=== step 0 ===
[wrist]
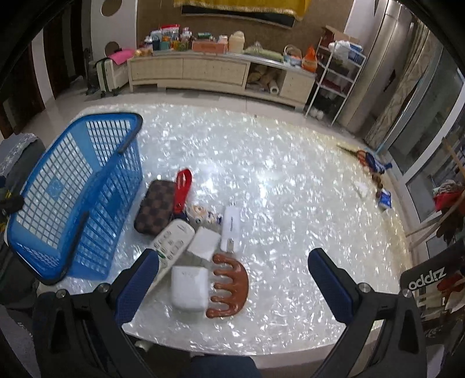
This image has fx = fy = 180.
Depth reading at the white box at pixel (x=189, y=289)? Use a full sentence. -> The estimated depth of the white box at pixel (x=189, y=289) from the camera is 19.9 cm.
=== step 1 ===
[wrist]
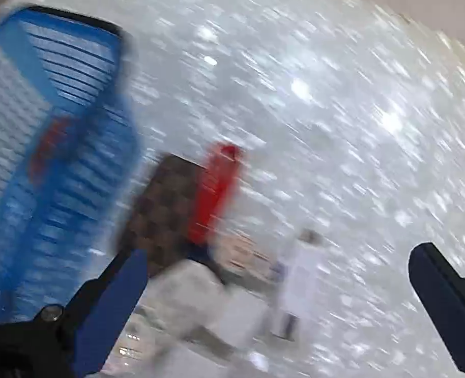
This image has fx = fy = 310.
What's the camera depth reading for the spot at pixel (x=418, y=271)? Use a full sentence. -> The spot at pixel (x=418, y=271) lies at roughly 9.2 cm from the camera.
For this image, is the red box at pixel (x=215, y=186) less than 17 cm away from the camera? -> No
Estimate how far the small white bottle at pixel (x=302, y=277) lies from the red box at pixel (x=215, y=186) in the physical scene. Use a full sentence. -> Taking depth into account, the red box at pixel (x=215, y=186) and the small white bottle at pixel (x=302, y=277) are 10.5 cm apart.
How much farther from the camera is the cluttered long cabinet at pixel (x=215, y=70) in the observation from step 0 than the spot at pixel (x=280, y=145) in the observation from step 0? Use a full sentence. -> The distance from the camera to the cluttered long cabinet at pixel (x=215, y=70) in the observation from step 0 exceeds that to the spot at pixel (x=280, y=145) in the observation from step 0 by 86.8 cm.
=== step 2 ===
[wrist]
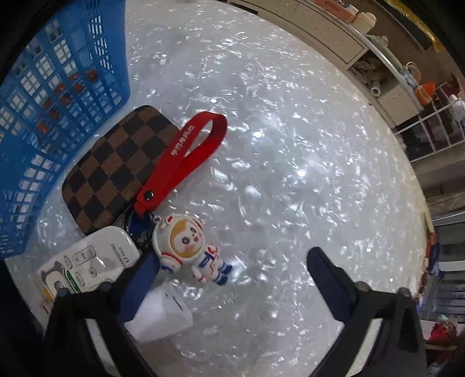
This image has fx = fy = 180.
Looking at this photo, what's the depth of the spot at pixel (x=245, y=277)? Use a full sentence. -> Looking through the camera, the spot at pixel (x=245, y=277) is about 16.6 cm away.
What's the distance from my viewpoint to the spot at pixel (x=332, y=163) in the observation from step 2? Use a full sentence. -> Relative to the camera, the spot at pixel (x=332, y=163) in the observation from step 2 sits at a depth of 21.1 cm.
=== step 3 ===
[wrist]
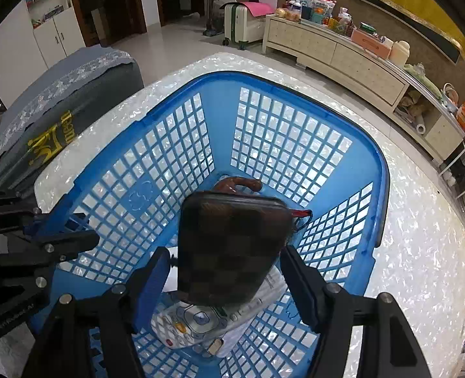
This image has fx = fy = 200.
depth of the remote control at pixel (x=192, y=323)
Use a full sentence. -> Measured from the camera, the remote control at pixel (x=192, y=323) is 15.5 cm away.
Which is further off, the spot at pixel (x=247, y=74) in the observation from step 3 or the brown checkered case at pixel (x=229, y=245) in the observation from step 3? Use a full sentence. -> Comparing the spot at pixel (x=247, y=74) in the observation from step 3 with the brown checkered case at pixel (x=229, y=245) in the observation from step 3, the object at greater depth is the spot at pixel (x=247, y=74) in the observation from step 3.
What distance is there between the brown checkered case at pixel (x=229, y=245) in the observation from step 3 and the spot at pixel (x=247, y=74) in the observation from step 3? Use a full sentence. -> The direct distance between the brown checkered case at pixel (x=229, y=245) in the observation from step 3 and the spot at pixel (x=247, y=74) in the observation from step 3 works out to 15.5 cm.
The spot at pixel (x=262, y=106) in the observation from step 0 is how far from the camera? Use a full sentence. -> The picture puts the spot at pixel (x=262, y=106) in the observation from step 0 at a depth of 150.0 cm.
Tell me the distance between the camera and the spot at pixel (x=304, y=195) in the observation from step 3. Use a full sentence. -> The camera is separated from the spot at pixel (x=304, y=195) in the observation from step 3 by 22.9 cm.
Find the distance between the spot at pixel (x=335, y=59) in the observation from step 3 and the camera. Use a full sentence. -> The depth of the spot at pixel (x=335, y=59) in the observation from step 3 is 110.0 cm.
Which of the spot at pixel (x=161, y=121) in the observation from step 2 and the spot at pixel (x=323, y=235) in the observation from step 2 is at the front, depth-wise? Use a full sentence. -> Looking at the spot at pixel (x=161, y=121) in the observation from step 2 and the spot at pixel (x=323, y=235) in the observation from step 2, what sits nearer the lens is the spot at pixel (x=161, y=121) in the observation from step 2.
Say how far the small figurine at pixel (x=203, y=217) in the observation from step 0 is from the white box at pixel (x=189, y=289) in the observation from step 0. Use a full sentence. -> The small figurine at pixel (x=203, y=217) in the observation from step 0 and the white box at pixel (x=189, y=289) in the observation from step 0 sit about 10.9 cm from each other.
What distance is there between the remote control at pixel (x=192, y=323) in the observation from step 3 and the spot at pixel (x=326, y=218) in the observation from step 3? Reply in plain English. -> Straight-line distance, the remote control at pixel (x=192, y=323) in the observation from step 3 to the spot at pixel (x=326, y=218) in the observation from step 3: 17.0 cm.
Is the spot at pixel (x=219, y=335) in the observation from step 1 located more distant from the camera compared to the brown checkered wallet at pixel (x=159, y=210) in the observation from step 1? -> No
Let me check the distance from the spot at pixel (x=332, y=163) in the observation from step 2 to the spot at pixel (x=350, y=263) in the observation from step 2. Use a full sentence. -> Measured in 3D, the distance from the spot at pixel (x=332, y=163) in the observation from step 2 to the spot at pixel (x=350, y=263) in the observation from step 2 is 14.0 cm.
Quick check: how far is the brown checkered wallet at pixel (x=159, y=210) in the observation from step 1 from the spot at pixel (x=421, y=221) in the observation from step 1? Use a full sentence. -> The straight-line distance between the brown checkered wallet at pixel (x=159, y=210) in the observation from step 1 and the spot at pixel (x=421, y=221) in the observation from step 1 is 24.4 cm.
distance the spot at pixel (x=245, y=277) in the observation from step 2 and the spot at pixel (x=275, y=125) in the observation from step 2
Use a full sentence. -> Taking depth into account, the spot at pixel (x=245, y=277) in the observation from step 2 and the spot at pixel (x=275, y=125) in the observation from step 2 are 17.7 cm apart.
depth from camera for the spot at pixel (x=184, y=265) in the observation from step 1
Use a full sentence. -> The distance from the camera to the spot at pixel (x=184, y=265) in the observation from step 1 is 24.3 cm.
